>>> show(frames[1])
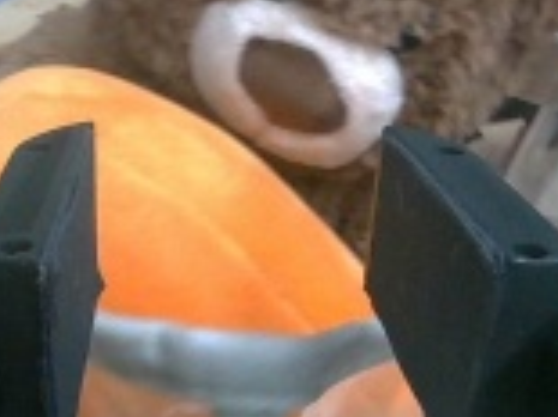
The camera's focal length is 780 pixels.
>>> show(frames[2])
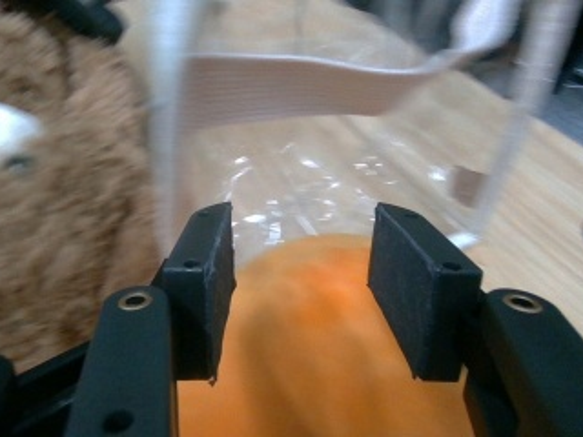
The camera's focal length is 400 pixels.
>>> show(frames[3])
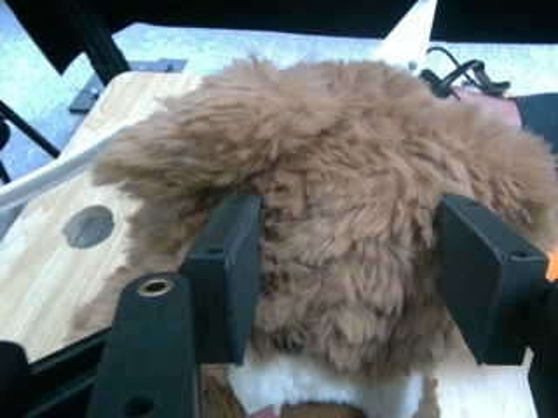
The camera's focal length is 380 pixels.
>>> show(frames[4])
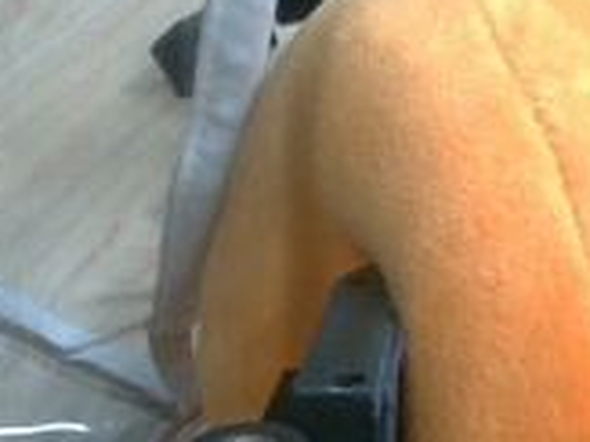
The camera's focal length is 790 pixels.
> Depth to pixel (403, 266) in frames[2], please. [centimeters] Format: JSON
{"value_cm": 8.8}
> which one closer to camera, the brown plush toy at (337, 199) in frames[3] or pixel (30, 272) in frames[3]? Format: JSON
{"value": "brown plush toy at (337, 199) in frames[3]"}
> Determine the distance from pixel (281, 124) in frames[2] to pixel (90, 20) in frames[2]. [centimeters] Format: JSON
{"value_cm": 16.7}
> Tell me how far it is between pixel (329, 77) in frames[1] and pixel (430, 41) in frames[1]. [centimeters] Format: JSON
{"value_cm": 3.1}
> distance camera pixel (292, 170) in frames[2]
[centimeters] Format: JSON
{"value_cm": 31.7}
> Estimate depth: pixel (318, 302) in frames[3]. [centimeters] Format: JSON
{"value_cm": 9.3}
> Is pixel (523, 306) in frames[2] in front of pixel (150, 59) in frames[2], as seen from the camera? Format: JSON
{"value": true}
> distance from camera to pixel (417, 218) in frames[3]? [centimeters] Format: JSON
{"value_cm": 9.4}
